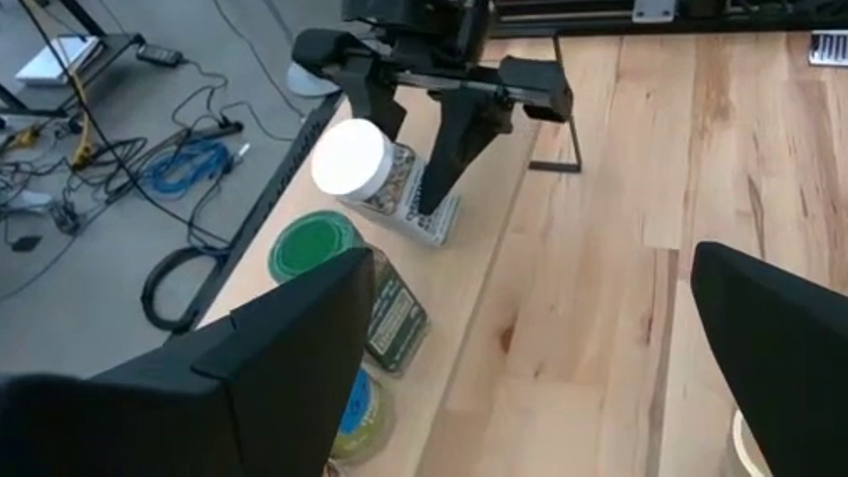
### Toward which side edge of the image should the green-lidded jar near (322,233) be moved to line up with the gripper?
Right.

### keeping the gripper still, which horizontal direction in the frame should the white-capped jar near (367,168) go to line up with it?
Right.

